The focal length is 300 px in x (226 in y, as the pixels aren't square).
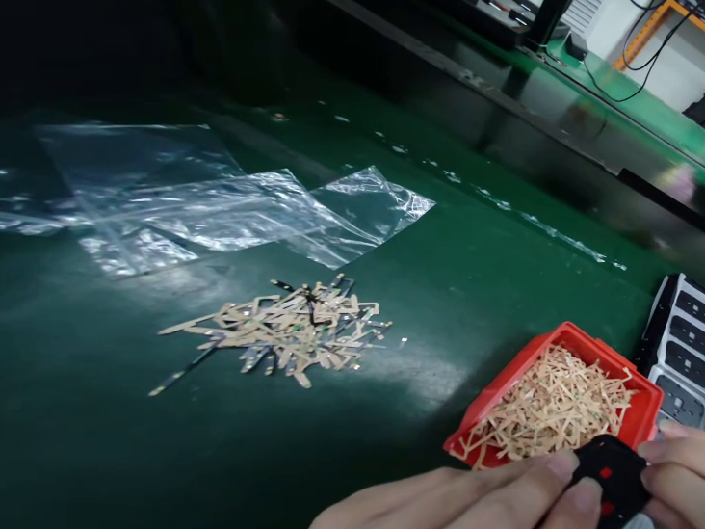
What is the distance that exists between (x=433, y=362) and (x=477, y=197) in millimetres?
251

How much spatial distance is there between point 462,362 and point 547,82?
881mm

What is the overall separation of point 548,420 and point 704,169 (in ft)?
2.97

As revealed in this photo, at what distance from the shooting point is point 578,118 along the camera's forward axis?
2.066 feet

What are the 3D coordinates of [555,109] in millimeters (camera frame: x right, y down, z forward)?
(439, -545, 654)

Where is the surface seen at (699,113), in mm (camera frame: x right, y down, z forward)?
(2368, -1623, 1351)

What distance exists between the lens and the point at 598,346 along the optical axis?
20.7cm

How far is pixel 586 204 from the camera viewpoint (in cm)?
78.4

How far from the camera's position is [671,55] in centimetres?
124.2

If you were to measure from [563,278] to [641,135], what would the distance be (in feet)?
2.31

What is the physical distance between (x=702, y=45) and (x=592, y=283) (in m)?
2.65

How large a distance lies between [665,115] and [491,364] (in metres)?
1.09

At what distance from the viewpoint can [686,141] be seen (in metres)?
0.53

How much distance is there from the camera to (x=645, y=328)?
26.2cm

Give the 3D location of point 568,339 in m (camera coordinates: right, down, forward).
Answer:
(0.175, 0.103, 0.250)

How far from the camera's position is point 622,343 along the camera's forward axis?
0.857 ft

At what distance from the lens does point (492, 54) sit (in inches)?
25.95

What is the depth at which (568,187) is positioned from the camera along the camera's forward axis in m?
0.80
